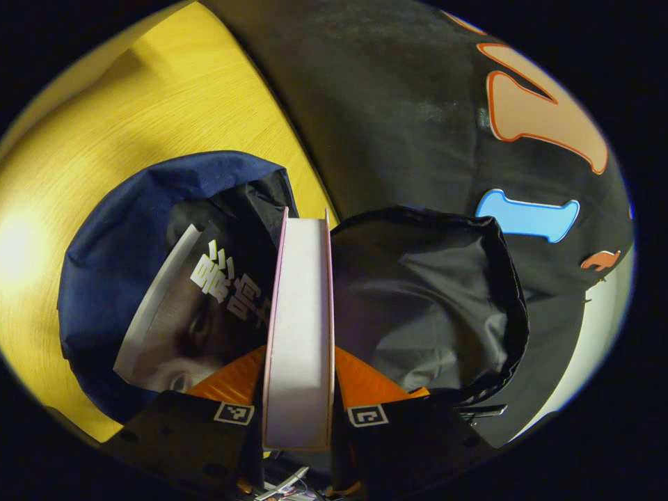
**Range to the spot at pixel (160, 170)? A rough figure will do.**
Depth: 11 cm.

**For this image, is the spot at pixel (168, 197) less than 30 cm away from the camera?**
Yes

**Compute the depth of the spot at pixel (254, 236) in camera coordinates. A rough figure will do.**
Close to 22 cm.

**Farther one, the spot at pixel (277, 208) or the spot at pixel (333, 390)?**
My answer is the spot at pixel (277, 208).

